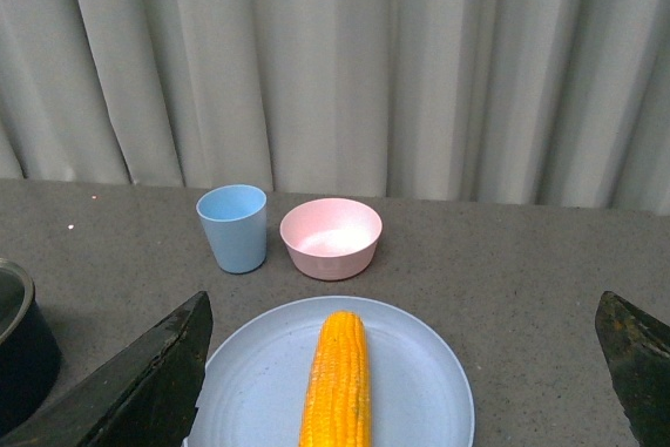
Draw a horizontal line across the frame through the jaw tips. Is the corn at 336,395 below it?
Yes

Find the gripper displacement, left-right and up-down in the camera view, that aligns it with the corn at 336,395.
Left: 0.023 metres, then down: 0.231 metres

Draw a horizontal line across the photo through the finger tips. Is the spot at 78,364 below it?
Yes

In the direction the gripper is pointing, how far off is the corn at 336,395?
0.151 metres

